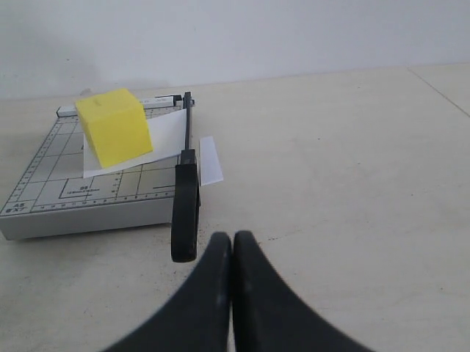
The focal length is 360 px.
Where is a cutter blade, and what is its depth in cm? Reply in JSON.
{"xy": [186, 199], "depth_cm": 29.8}
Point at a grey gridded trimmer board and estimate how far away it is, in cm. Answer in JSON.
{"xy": [73, 191], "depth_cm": 37.2}
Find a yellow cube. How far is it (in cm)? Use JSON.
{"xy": [115, 126], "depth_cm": 38.6}
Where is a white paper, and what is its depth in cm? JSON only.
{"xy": [167, 134], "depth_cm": 45.6}
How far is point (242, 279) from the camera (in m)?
0.089
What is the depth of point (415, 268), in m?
0.316
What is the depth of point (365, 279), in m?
0.309
